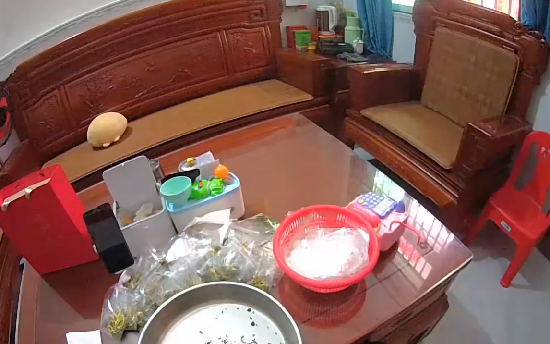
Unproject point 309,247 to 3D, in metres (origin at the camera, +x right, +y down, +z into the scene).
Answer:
(0.079, 0.168, 0.645)

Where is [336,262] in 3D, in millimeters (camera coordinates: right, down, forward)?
(131, 187, 590)

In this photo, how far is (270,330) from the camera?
1.744 feet

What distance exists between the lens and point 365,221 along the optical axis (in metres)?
0.642

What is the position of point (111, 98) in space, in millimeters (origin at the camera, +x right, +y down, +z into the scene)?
(-1152, -587, 1850)

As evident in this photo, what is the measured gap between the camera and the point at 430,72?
1677 mm

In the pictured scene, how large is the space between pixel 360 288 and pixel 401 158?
93.3cm

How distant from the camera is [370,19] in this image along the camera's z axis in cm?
207.8

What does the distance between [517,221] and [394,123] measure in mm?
847

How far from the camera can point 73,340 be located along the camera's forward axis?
1.550 feet

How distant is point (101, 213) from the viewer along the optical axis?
616mm

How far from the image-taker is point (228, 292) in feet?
1.903

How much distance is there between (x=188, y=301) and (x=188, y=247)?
0.136 m

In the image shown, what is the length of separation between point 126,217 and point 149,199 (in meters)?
0.087

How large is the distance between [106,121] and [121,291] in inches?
53.35

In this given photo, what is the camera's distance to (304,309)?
604 millimetres

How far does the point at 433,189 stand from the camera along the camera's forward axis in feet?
4.107
